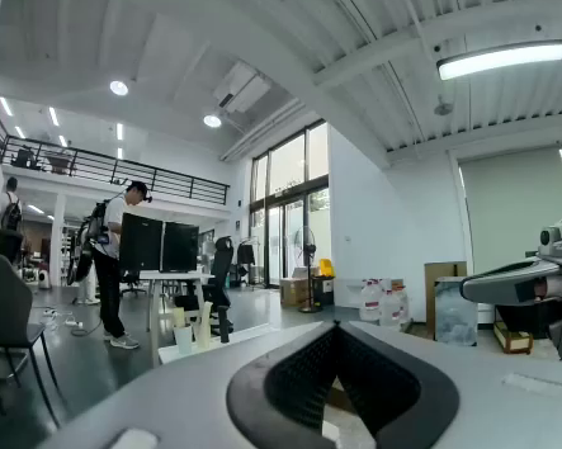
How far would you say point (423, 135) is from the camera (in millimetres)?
2096

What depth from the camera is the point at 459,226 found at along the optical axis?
5.997 ft

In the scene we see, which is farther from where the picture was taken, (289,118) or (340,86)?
(289,118)

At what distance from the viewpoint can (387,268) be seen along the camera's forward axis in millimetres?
2570

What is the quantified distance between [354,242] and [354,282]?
67.8cm

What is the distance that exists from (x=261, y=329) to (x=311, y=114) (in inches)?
192.27

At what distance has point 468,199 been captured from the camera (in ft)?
6.078

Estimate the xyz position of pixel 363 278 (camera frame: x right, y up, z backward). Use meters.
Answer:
(1.321, -0.896, -2.851)

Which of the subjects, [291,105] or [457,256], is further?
[291,105]

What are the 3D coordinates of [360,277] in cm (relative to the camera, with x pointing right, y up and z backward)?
(129.3, -88.3, -289.2)

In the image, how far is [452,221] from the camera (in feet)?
6.293

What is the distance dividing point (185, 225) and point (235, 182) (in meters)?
5.108

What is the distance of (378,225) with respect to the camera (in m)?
2.782

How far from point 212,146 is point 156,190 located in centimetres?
238.6

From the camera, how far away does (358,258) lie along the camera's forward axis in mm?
2975

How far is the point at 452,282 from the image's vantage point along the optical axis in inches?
58.09

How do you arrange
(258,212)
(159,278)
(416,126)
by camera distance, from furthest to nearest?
(258,212)
(416,126)
(159,278)

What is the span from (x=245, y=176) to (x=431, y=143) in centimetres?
531.2

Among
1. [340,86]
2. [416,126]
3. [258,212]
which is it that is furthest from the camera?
[258,212]

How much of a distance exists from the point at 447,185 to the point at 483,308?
1785mm

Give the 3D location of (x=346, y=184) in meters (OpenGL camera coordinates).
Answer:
(1.191, 0.756, -3.347)

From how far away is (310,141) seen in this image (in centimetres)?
469.8

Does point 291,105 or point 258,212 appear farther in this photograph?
point 258,212
